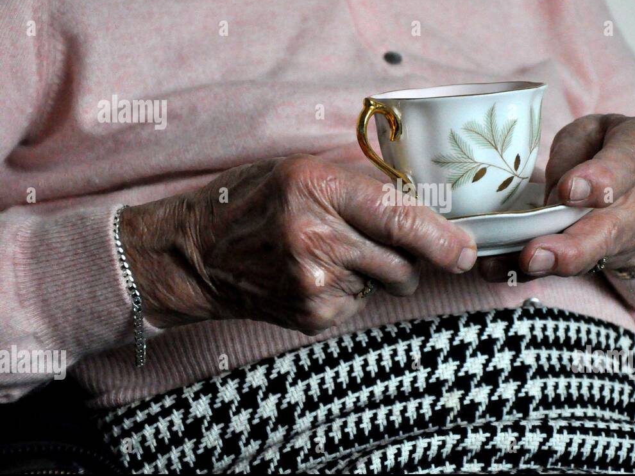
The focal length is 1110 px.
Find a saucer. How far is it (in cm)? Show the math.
Pixel: (517, 223)
Edge pixels: (469, 233), (588, 208)
Size in the image = sqrt((588 - 469)^2 + (233 - 208)^2) = 122 px
Real size ≈ 6.2 cm
Depth = focal length * real size / size in the image = 1110 * 6.2 / 122 = 56.4 cm
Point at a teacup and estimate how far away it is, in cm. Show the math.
Pixel: (458, 143)
Edge pixels: (359, 142), (538, 143)
Size in the image = sqrt((538 - 359)^2 + (143 - 142)^2) = 179 px
Real size ≈ 9.7 cm
Depth = focal length * real size / size in the image = 1110 * 9.7 / 179 = 60.2 cm
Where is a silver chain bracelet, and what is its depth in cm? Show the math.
Pixel: (131, 292)
Edge pixels: (116, 210), (144, 364)
Size in the image = sqrt((144 - 116)^2 + (364 - 210)^2) = 157 px
Real size ≈ 9.0 cm
Depth = focal length * real size / size in the image = 1110 * 9.0 / 157 = 63.6 cm
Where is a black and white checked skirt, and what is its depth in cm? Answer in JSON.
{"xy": [439, 406], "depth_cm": 66.2}
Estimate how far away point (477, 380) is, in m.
0.669
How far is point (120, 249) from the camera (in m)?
0.638
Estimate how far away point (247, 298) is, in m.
0.623
